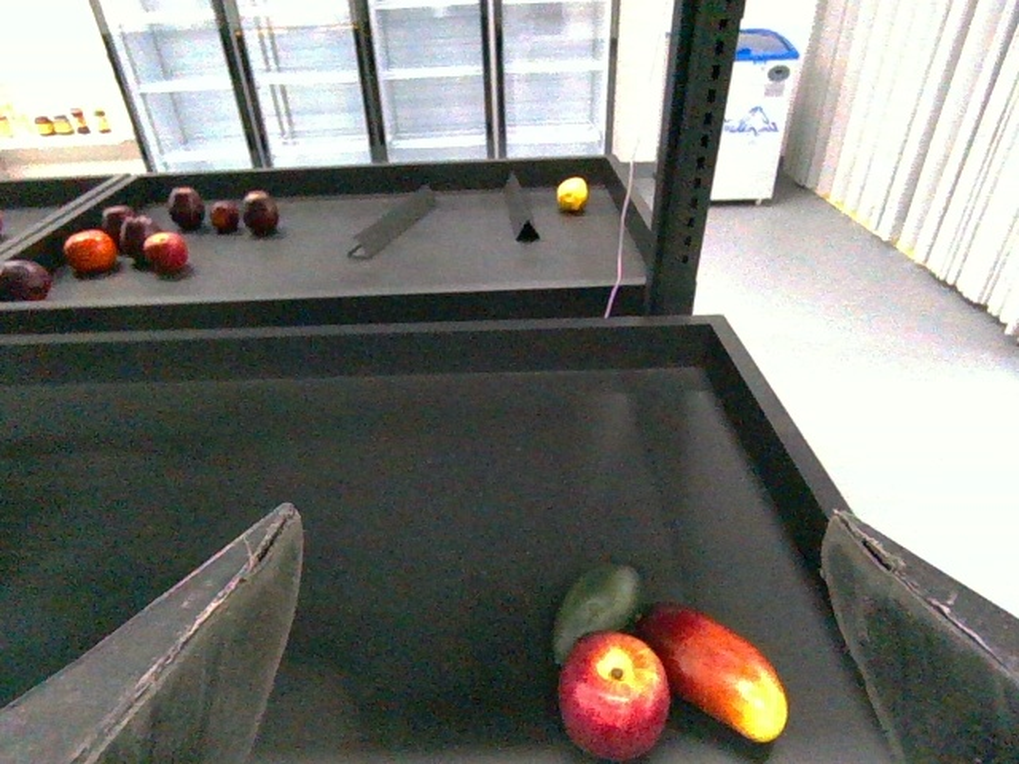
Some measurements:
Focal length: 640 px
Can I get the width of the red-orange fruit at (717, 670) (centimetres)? 6 cm
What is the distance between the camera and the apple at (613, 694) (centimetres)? 43 cm
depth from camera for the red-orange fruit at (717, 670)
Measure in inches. 18 in
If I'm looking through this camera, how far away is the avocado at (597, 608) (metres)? 0.51 m
